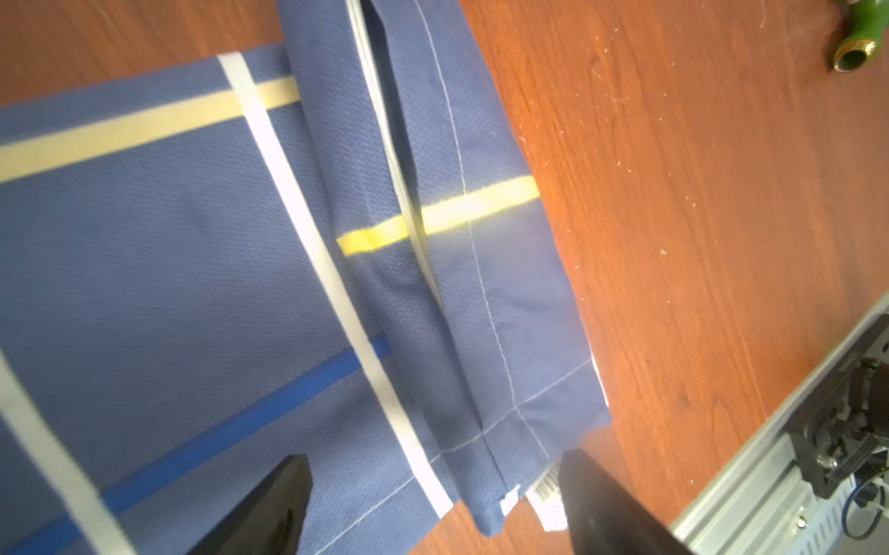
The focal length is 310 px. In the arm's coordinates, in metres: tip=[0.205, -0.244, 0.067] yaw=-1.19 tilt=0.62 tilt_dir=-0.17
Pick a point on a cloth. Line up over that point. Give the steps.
Cloth: at (236, 318)
Spot straight below the gripper: (402, 403)
Offset right in the picture ~ -0.066 m
Offset up in the picture ~ 0.038 m
Picture right, in the arm's axes = (cos(yaw), sin(yaw)) = (cos(-1.19), sin(-1.19)) = (0.372, -0.928)
Picture up, in the arm's axes = (-sin(yaw), cos(yaw)) = (0.928, 0.372)
Move = offset right * picture right + offset up * picture up = -0.066 * (0.372, -0.928) + 0.038 * (0.928, 0.372) = (0.011, 0.075) m
New position = tip + move = (0.205, -0.244) + (0.011, 0.075) = (0.216, -0.169) m
Length of the move = sqrt(0.011**2 + 0.075**2) = 0.076 m
Lined up to begin with (within 0.02 m)? 0.076 >= 0.02, so no
